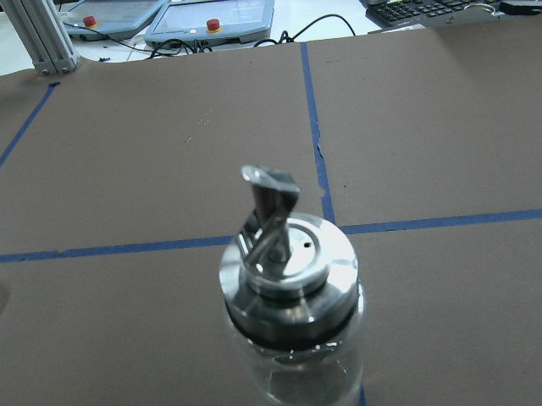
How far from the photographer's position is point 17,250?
1.266 feet

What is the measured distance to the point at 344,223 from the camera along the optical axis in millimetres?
369

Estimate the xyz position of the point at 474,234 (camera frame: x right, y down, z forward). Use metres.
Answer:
(0.179, 0.029, 0.346)

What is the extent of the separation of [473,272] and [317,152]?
0.204 meters

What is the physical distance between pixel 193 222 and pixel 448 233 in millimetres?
239

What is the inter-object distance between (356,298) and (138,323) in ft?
0.758

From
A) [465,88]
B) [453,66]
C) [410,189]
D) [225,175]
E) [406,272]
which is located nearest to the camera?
[406,272]

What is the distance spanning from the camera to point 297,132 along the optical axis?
47.5 centimetres

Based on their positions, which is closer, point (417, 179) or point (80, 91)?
point (417, 179)

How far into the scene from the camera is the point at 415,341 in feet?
0.937

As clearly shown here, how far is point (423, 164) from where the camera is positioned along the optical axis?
16.31 inches

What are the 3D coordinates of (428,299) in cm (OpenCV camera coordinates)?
(12.3, 7.7, 30.7)

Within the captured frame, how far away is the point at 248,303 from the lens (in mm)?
136

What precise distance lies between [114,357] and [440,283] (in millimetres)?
262

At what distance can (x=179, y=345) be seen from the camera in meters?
0.302

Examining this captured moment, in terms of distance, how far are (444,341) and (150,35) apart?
2.939 feet

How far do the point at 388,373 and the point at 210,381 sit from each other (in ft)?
0.411

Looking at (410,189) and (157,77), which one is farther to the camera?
(157,77)

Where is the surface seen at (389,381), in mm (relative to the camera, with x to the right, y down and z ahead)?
(81, 124, 268)

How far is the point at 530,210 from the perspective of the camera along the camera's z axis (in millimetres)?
359

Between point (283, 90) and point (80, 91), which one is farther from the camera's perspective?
point (80, 91)

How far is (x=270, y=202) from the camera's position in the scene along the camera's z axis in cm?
11.8

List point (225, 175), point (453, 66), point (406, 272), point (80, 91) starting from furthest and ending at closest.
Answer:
point (80, 91) → point (453, 66) → point (225, 175) → point (406, 272)
